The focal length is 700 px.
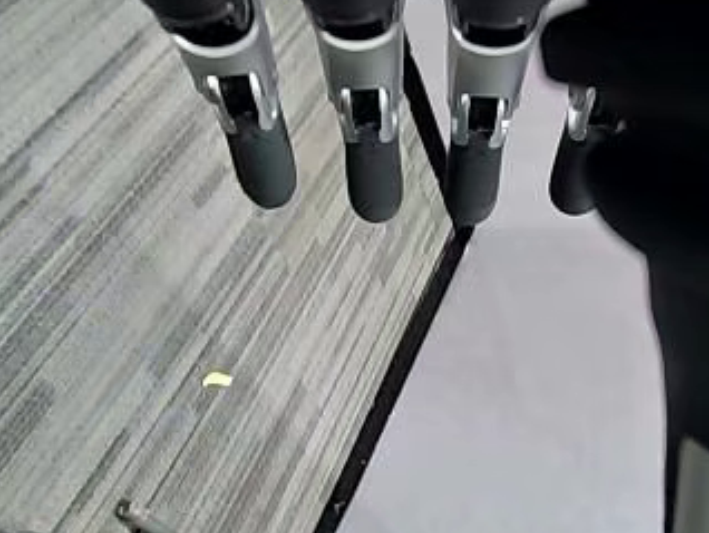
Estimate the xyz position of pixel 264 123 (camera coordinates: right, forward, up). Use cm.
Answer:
(-2.0, 17.2, 3.2)

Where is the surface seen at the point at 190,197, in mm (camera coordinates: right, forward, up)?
(-215, 997, 88)

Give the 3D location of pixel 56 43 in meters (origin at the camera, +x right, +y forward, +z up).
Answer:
(-0.315, 0.850, 0.234)

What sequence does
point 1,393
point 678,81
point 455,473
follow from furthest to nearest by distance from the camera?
point 455,473
point 1,393
point 678,81

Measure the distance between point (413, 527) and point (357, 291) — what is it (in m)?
0.45

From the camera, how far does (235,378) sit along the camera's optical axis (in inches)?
41.65

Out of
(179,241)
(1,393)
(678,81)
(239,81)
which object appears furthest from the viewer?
(179,241)

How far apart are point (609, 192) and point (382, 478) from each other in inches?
49.72

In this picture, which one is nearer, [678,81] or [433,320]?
[678,81]

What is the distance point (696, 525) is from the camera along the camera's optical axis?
0.07 meters

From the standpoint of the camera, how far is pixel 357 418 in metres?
1.33

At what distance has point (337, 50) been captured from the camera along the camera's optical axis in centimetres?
16.0

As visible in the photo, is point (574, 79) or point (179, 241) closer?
point (574, 79)

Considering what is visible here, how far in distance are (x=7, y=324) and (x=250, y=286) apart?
1.204 feet

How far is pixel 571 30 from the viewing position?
64mm

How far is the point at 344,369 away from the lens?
129.6 cm

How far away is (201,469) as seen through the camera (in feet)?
3.27

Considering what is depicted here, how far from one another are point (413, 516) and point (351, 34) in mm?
1140

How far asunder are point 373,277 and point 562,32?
1.31 metres

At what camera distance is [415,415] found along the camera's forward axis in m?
1.34

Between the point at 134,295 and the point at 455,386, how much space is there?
2.196 ft

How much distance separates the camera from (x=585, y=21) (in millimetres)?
63
